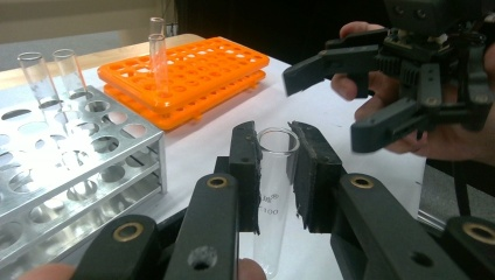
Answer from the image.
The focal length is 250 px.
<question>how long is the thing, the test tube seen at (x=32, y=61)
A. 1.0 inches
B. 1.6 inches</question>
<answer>B</answer>
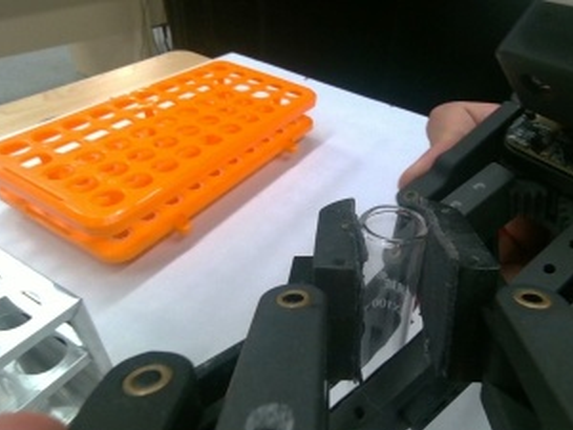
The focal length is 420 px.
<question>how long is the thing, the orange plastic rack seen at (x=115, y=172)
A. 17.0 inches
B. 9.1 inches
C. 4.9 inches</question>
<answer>B</answer>
